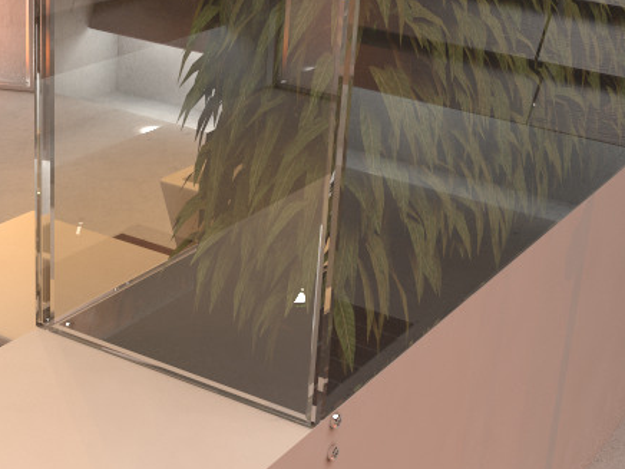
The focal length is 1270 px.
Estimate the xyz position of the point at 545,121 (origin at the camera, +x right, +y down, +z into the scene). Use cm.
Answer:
(30, -15, 163)

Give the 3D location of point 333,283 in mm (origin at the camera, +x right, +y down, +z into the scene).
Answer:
(19, 45, 1196)

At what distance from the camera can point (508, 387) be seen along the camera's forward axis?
1.78 metres

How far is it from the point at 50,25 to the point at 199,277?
0.29m

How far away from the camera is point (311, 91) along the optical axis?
1.12m

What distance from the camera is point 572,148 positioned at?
1.76 meters

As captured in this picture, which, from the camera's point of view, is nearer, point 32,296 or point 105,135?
point 105,135

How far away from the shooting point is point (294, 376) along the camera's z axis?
1226mm

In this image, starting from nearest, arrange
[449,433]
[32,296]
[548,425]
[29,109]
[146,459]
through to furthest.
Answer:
1. [146,459]
2. [449,433]
3. [32,296]
4. [548,425]
5. [29,109]

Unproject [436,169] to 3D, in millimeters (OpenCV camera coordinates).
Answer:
(131, -68, 1345)

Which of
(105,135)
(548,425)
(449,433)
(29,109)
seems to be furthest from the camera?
(29,109)

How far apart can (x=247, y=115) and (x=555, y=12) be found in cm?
55

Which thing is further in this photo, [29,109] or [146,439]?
[29,109]

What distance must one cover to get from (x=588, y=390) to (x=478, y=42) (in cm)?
102

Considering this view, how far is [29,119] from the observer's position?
13.1 ft

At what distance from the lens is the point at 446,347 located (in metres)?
1.52

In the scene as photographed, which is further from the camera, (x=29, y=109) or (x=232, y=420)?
(x=29, y=109)

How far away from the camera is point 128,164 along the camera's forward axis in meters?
1.25

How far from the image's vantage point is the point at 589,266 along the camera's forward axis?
2.01m

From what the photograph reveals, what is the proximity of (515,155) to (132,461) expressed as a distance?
0.64 metres

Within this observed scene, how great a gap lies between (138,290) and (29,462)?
222mm

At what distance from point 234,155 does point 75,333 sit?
312 millimetres

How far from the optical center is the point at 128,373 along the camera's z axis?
132 cm
